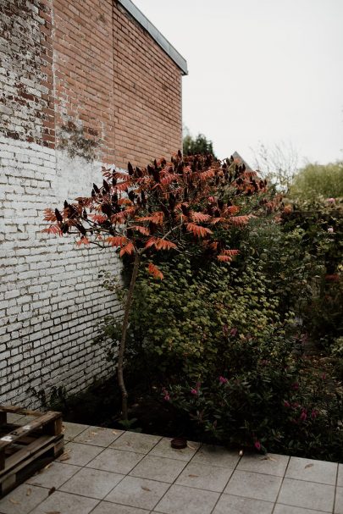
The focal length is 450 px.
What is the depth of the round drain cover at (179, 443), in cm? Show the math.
Endpoints: (170, 443), (187, 443)
Actual span ≈ 15.6 cm
Apparent span = 187 - 170 = 17 px
Depth = focal length · actual span / apparent span = 450 · 15.6 / 17 = 412.9 cm
